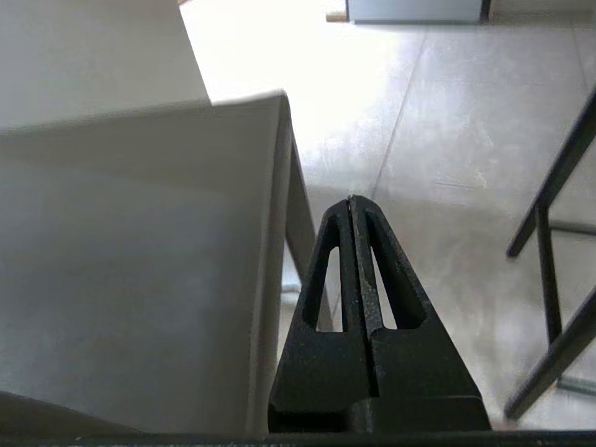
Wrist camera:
The spot at pixel [154, 160] sits 13.0 inches from the camera.
distance from the spot at pixel [223, 87] to the spot at pixel [219, 171] is roughly 59.5 inches
Weighing the spot at pixel [219, 171] against the spot at pixel [129, 49] for camera distance, the nearer is the spot at pixel [219, 171].
In the real scene, the spot at pixel [154, 160] and the spot at pixel [146, 369] are separated by 7.2 inches, point to point.
The distance of the spot at pixel [277, 22] from the spot at pixel [437, 144] is about 52.0 inches.
Looking at the spot at pixel [277, 22] and the spot at pixel [146, 369], what sits nearer the lens is the spot at pixel [146, 369].
